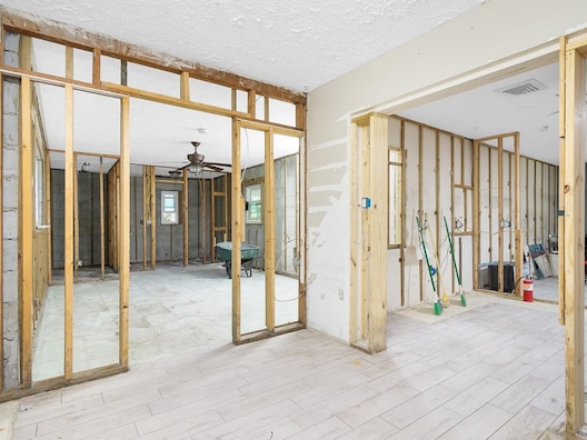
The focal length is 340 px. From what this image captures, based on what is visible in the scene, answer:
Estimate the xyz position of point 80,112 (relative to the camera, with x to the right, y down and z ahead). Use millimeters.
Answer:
(-2819, -1425, 4684)

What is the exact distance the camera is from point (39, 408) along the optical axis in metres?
2.30

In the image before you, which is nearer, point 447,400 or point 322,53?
point 447,400

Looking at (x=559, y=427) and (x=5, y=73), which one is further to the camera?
(x=5, y=73)

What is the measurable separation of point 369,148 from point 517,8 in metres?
1.45

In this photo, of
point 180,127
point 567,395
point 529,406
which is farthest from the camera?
point 180,127

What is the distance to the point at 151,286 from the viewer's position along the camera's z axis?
6.51m

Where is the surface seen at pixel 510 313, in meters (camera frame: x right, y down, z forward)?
(2.90, 1.25, 4.32)

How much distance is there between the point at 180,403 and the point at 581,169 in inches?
115

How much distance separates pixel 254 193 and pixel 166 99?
19.2ft

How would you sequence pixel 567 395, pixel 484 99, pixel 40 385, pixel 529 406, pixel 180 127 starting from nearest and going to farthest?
pixel 567 395 < pixel 529 406 < pixel 40 385 < pixel 484 99 < pixel 180 127

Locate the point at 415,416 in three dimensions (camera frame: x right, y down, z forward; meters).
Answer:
(0.77, 1.24, 2.07)

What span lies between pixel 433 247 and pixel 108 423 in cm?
454

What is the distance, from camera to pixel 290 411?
7.11 feet

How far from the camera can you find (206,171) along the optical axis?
9.19m

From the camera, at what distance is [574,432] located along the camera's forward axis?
5.92 feet

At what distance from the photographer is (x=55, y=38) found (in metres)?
2.60

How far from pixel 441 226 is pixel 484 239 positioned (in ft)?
4.58

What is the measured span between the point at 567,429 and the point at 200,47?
12.1 feet

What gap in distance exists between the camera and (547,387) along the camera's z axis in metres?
2.39

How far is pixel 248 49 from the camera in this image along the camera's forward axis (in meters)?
2.89

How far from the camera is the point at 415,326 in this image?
3.89m
